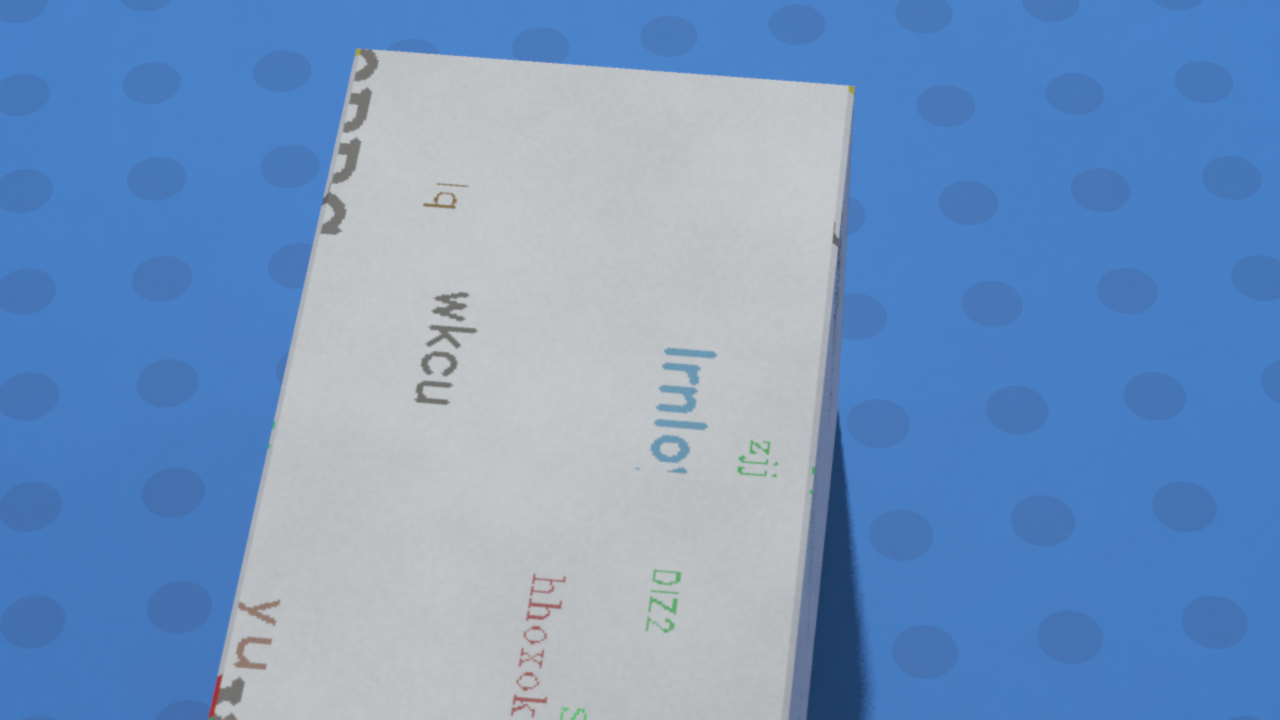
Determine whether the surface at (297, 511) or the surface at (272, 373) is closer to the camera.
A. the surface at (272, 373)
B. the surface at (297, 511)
B
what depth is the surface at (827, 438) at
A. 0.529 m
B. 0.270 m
A
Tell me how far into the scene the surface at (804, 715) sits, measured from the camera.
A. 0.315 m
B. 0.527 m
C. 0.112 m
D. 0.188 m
B
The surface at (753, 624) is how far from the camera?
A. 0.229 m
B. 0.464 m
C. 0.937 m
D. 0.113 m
B
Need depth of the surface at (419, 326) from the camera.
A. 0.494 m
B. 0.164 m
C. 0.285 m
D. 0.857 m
A
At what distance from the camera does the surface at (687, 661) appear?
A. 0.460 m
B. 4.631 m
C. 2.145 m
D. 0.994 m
A
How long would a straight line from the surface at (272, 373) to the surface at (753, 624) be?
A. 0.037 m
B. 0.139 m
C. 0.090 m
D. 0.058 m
B
